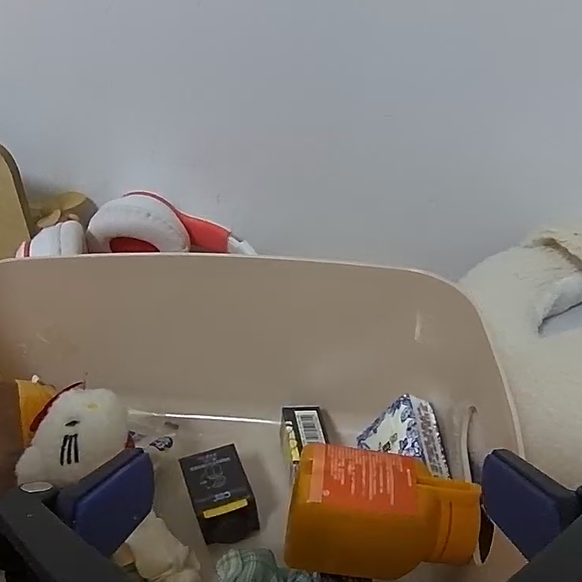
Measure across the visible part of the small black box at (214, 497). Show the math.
Actual span ≈ 3.1 cm
Endpoints: (192, 504), (250, 487)
Span in the image = √((250 − 192)² + (504 − 487)²) = 60 px
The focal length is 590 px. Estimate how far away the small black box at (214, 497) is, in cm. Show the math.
Depth = focal length × actual span / span in the image = 590 × 3.1 / 60 = 30.5 cm
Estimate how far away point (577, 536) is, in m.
0.077
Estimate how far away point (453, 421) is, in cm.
29.4
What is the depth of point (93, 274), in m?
0.307
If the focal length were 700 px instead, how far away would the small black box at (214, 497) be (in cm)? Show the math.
Depth = focal length × actual span / span in the image = 700 × 3.1 / 60 = 36.2 cm
